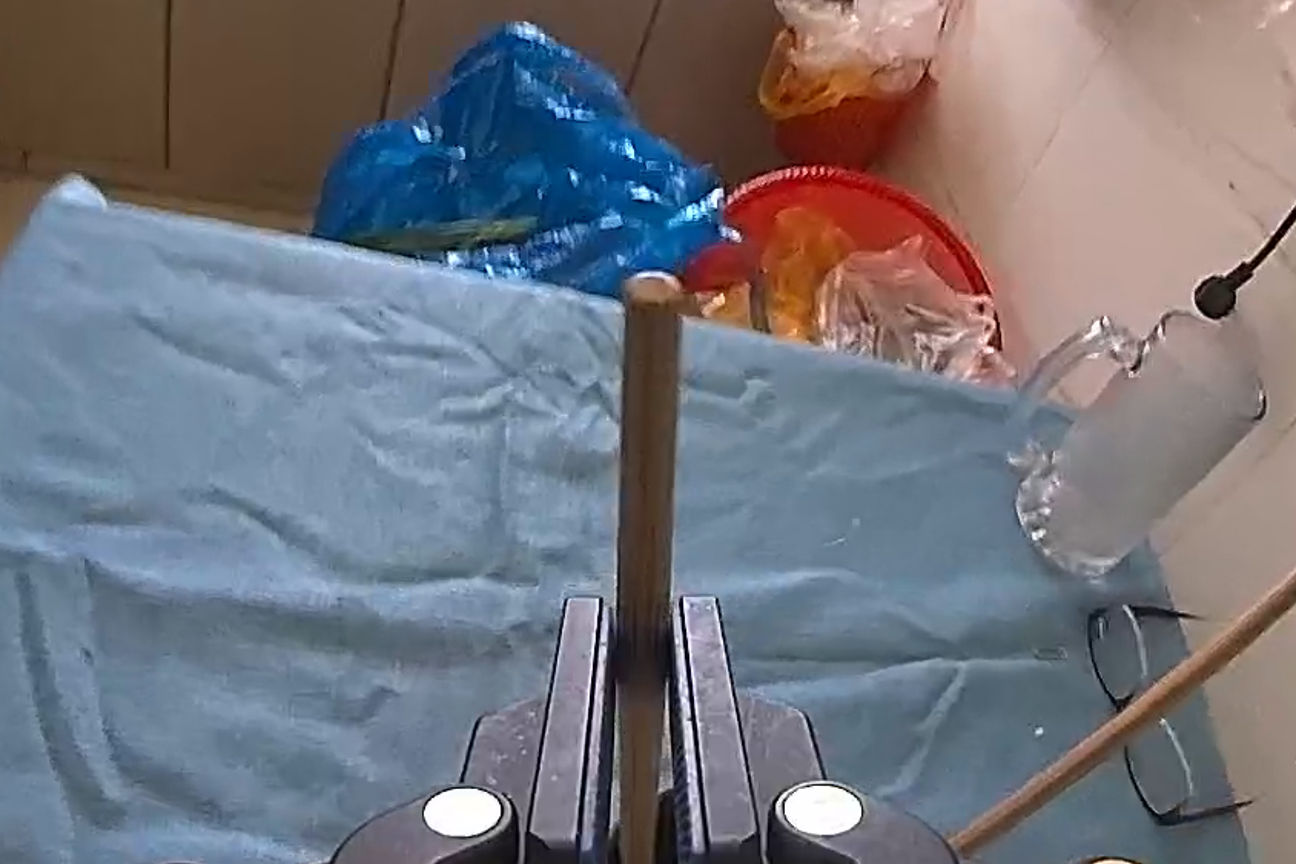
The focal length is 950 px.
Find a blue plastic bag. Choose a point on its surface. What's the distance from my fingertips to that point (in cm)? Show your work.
Where the fingertips would meet: at (642, 628), depth ≈ 13.1 cm
Blue plastic bag: at (527, 172), depth ≈ 81.5 cm
Forward = object depth − fingertip depth = 81.5 − 13.1 = 68.4 cm
Right of the fingertips ≈ -10.2 cm
Down from the fingertips ≈ -22.0 cm
Straight-line distance = √(forward² + right² + down²) = √(68.4² + (-10.2)² + (-22.0)²) = 72.6 cm
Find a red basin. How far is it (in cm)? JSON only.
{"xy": [863, 218], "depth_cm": 94.3}
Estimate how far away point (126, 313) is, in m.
0.422
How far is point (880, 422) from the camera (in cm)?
54.6
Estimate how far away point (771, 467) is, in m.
0.494
